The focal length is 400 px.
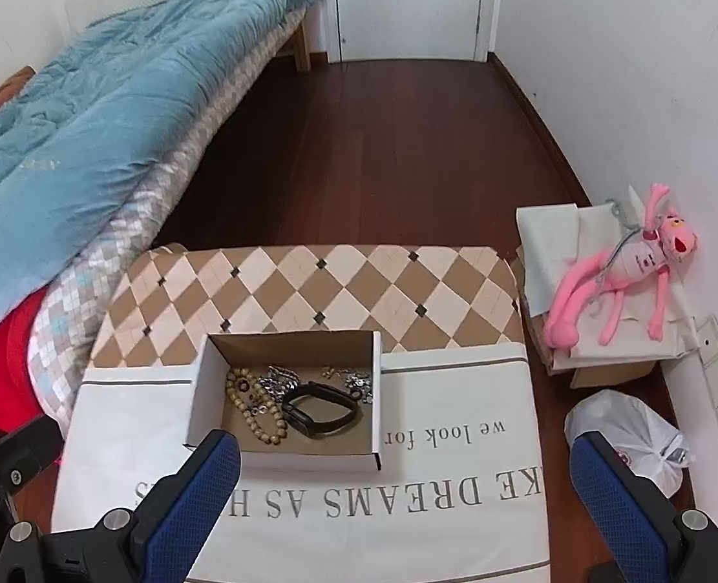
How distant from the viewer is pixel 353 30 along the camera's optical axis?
6.370 ft

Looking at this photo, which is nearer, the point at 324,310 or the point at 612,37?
the point at 324,310

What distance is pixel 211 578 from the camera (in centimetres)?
29.9

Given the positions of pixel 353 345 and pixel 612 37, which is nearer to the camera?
pixel 353 345

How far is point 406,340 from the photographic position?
44.7cm

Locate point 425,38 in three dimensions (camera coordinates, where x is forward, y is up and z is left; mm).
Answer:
(1964, 1486, -341)

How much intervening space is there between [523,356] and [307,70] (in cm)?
216.9

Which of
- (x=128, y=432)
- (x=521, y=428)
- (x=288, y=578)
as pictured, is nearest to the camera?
(x=288, y=578)

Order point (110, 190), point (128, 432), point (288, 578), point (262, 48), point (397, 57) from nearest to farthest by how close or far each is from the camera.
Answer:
point (288, 578)
point (128, 432)
point (110, 190)
point (262, 48)
point (397, 57)

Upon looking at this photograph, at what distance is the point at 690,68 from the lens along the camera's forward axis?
0.523m

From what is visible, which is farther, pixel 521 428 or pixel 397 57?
pixel 397 57

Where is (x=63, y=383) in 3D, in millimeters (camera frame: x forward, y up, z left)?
(451, -120, 435)

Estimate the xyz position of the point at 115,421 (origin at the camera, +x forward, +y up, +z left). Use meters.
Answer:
(0.408, -0.152, 0.307)

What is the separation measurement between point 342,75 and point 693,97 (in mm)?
1800

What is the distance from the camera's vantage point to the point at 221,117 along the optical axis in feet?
3.112

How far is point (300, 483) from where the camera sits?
1.175ft

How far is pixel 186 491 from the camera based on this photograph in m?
0.079

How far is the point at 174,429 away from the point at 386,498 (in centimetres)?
24.8

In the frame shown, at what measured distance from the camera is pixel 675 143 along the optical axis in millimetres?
634

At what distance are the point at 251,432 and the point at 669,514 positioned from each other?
39.6 centimetres

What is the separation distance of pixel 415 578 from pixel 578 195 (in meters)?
1.265

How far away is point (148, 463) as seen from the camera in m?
0.376

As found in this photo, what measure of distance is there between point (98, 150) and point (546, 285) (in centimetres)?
91.6
